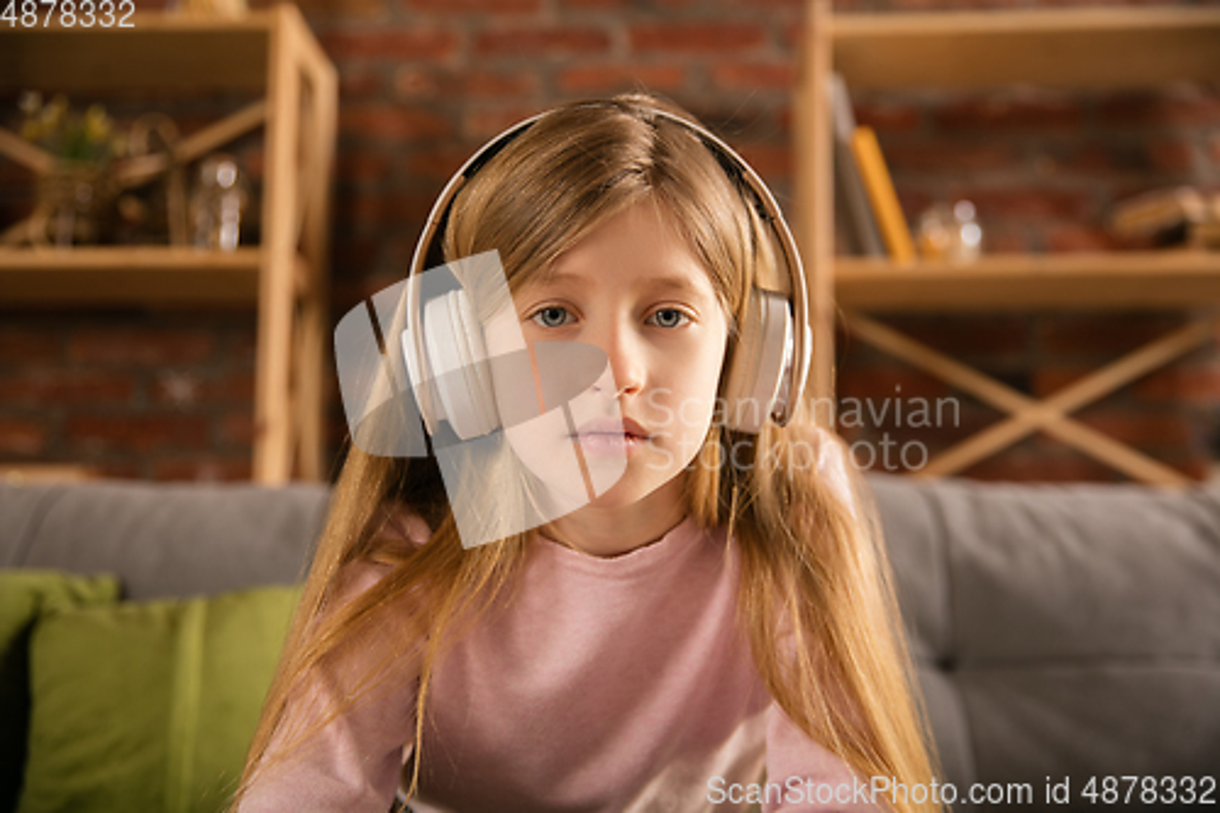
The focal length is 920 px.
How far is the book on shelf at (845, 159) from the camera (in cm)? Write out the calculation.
Edge pixels: (832, 74), (874, 257)
Physical span ~ 28.6 cm
Apparent span = sqrt((874 - 832)**2 + (257 - 74)**2) = 188 px
Distance = focal length * physical span / apparent span = 920 * 28.6 / 188 = 140.0 cm
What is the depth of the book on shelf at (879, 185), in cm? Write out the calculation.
Edge pixels: (857, 126), (905, 262)
Physical span ~ 22.2 cm
Apparent span = sqrt((905 - 857)**2 + (262 - 126)**2) = 144 px
Distance = focal length * physical span / apparent span = 920 * 22.2 / 144 = 141.8 cm
